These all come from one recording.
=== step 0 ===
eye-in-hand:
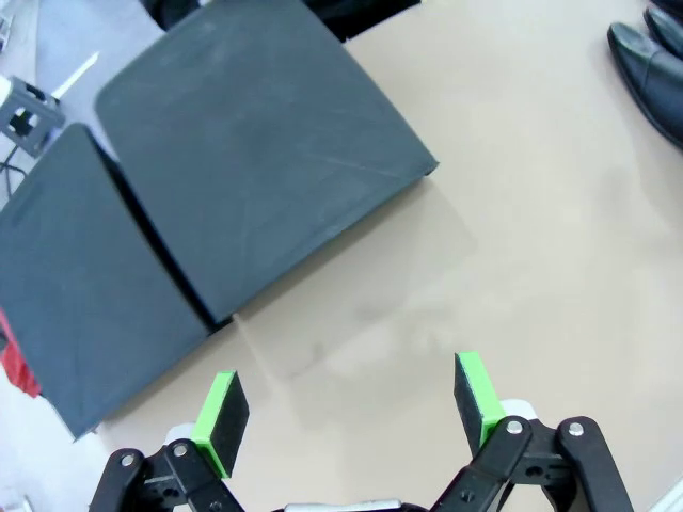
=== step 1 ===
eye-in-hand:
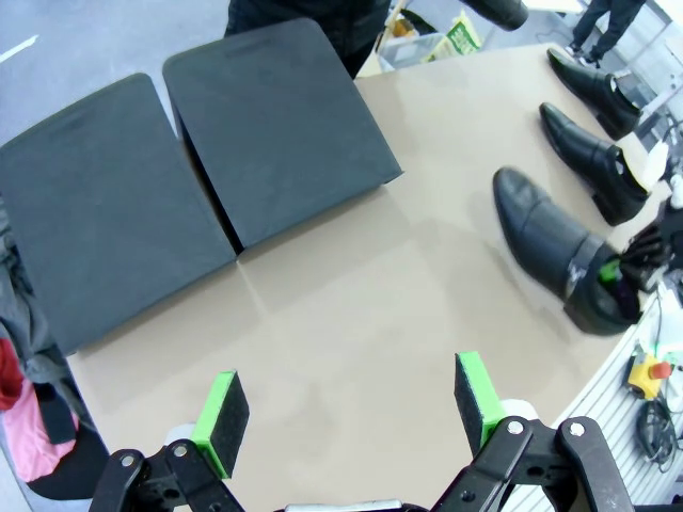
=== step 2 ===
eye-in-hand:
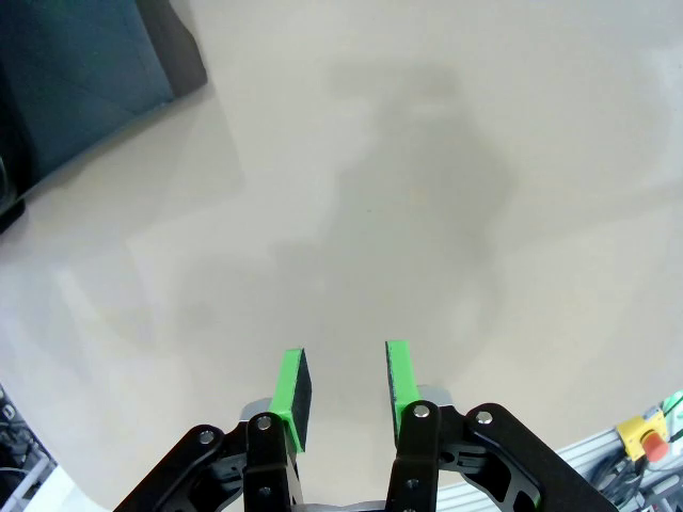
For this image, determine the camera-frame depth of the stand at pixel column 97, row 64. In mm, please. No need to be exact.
Roughly 169 mm

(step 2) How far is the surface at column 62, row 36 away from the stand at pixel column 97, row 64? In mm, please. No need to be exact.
Roughly 35 mm

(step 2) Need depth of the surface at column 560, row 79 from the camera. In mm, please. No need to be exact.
Roughly 219 mm

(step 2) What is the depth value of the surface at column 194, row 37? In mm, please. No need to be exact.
Roughly 227 mm

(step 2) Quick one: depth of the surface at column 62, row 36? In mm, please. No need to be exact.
Roughly 156 mm

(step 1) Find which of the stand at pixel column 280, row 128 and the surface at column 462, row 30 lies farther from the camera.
The surface at column 462, row 30

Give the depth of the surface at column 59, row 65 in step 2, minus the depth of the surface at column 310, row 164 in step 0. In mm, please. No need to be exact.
-125 mm

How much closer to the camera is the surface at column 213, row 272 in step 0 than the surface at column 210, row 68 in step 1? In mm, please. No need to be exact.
102 mm

